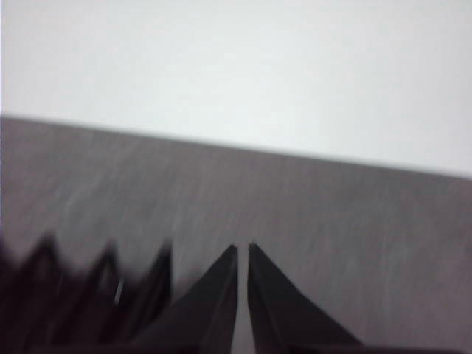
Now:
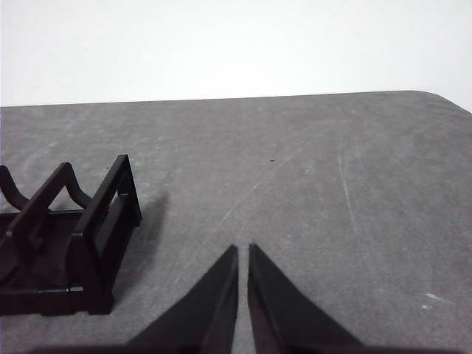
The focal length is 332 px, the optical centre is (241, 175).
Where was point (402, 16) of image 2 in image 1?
out of view
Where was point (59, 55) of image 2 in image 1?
[118, 87]
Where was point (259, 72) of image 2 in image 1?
[311, 134]
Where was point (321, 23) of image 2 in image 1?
[385, 99]
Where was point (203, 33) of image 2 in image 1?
[261, 89]
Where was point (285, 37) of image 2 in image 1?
[343, 106]
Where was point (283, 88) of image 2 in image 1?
[332, 153]
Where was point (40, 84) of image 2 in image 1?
[95, 110]
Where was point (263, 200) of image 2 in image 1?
hidden
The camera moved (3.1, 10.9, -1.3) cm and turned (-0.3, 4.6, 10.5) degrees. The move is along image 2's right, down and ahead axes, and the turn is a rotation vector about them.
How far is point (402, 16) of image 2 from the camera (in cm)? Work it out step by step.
In image 1: out of view, so can't triangulate
Estimated depth ~ 65.5 cm
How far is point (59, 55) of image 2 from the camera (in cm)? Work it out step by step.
In image 1: (118, 87)
Lens distortion: small
Corrected for the turn = (118, 87) rotated by (0.3, -4.6, -10.5) degrees = (72, 109)
Parallax in y = 109 - 55 = 54 px
Pixels from centre = 109 - 175 = -66 px
Depth = (focal length * move down - pixels from centre * move ahead) / parallax = (332 * 10.9 - (-66) * (-1.3)) / 54 = (3618.8 - 85.8) / 54 = 3533 / 54 = 65.4 cm
